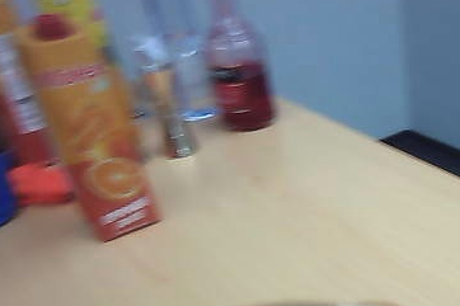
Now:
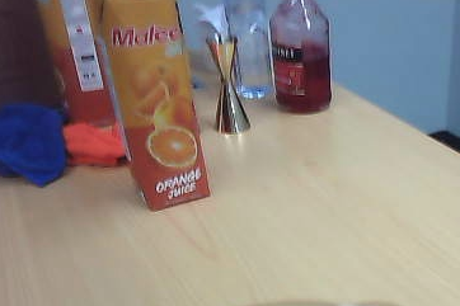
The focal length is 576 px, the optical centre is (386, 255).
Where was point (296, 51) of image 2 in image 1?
[233, 71]
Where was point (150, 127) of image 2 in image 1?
[89, 162]
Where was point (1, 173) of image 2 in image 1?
out of view
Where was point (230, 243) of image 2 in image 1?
[182, 265]
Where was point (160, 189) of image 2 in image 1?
[108, 221]
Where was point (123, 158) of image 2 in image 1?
[71, 194]
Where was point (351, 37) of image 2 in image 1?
[300, 49]
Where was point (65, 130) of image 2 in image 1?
[10, 173]
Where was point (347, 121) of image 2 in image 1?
[293, 134]
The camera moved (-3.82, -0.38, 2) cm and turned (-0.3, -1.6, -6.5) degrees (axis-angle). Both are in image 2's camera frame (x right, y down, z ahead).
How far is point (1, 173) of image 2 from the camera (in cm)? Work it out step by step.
In image 1: out of view, so can't triangulate
Estimated depth ≈ 73.0 cm
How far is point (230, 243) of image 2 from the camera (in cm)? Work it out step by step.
In image 1: (182, 265)
Lens distortion: small
With the camera's turn undone = (182, 265) rotated by (0.3, 1.6, 6.5) degrees = (200, 240)
Shift in x = 200 − 230 = -30 px
Pixels from centre = 200 − 386 = -186 px
Depth = (focal length × move right − pixels from centre × move ahead) / shift = (576 × (-3.82) − (-186) × 2) / (-30) = (-2200.32 − (-372)) / (-30) = -1828.32 / (-30) = 60.9 cm
